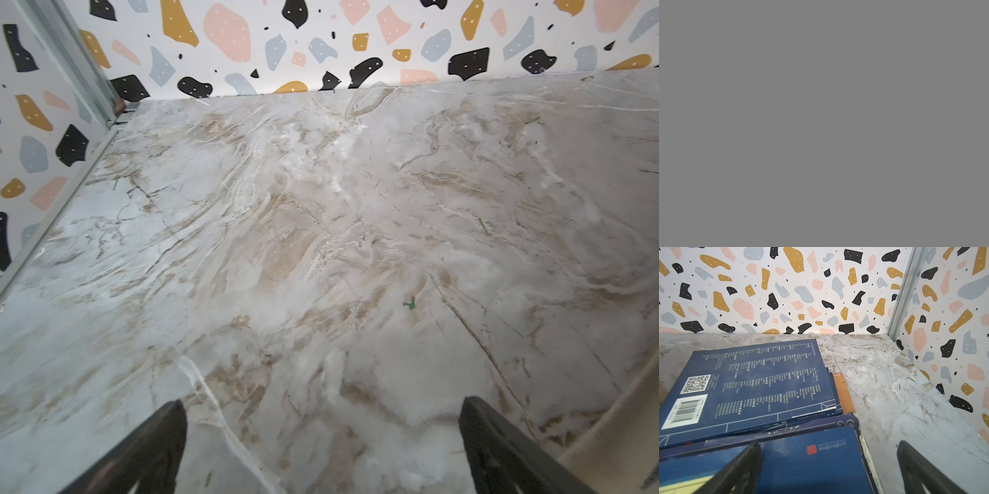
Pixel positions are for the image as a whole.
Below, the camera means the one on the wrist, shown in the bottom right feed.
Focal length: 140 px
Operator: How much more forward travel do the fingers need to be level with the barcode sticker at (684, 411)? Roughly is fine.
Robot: 5 centimeters
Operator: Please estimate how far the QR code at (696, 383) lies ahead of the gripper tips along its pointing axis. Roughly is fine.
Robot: 8 centimeters
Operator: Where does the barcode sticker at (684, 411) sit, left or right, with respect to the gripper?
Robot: left
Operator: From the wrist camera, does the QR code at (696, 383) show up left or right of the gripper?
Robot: left
